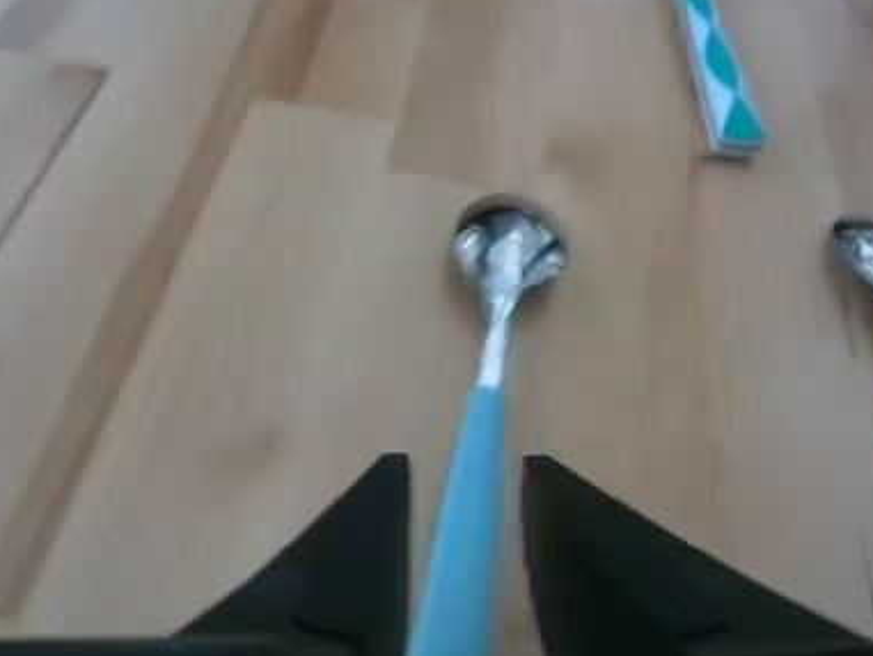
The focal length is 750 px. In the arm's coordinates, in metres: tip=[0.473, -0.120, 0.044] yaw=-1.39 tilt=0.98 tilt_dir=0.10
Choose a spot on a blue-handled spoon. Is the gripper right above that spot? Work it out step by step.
Blue-handled spoon: at (486, 372)
Spot straight below the gripper: (429, 575)
Gap right in the picture ~ 0.014 m
Gap up in the picture ~ 0.048 m
Picture right, in the arm's axes = (cos(yaw), sin(yaw)) = (cos(-1.39), sin(-1.39)) = (0.180, -0.984)
Picture up, in the arm's axes = (-sin(yaw), cos(yaw)) = (0.984, 0.180)
Move = gap right * picture right + gap up * picture up = 0.014 * (0.180, -0.984) + 0.048 * (0.984, 0.180) = (0.050, -0.005) m
Goal = tip + move = (0.473, -0.120) + (0.050, -0.005) = (0.523, -0.125) m
Distance to move = sqrt(0.050**2 + (-0.005)**2) = 0.050 m
Lined up (within 0.02 m)? 0.050 >= 0.02, so no
